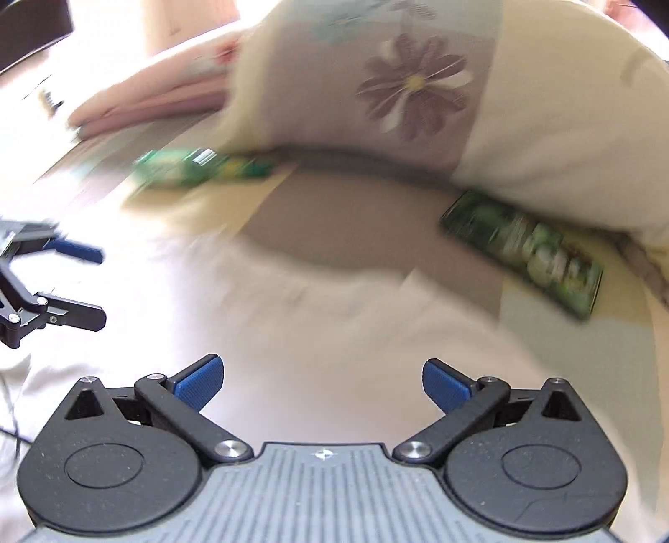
From the viewpoint of this photo, the spot at (x=496, y=355) is 7.0 inches away.
Looking through the camera, the spot at (x=335, y=267) is about 9.8 inches away.
distance from the spot at (x=136, y=274) to the spot at (x=496, y=355) is roughly 13.2 inches
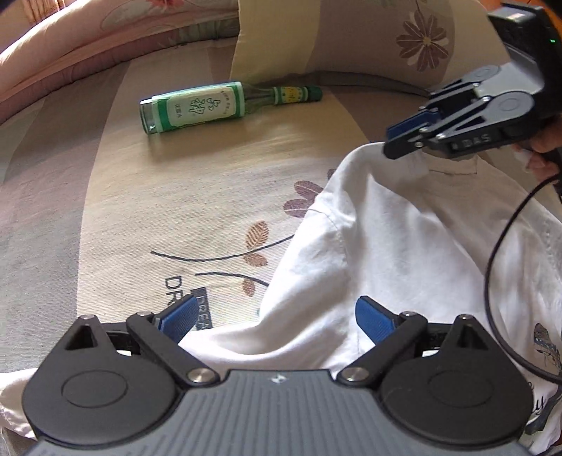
From the viewpoint of this photo, the spot at (x=135, y=335) is 3.1 inches away.
Looking through the camera, the spot at (x=179, y=330) is about 4.4 inches away.
distance from the spot at (x=179, y=330) to the spot at (x=326, y=201) is roughly 5.9 inches
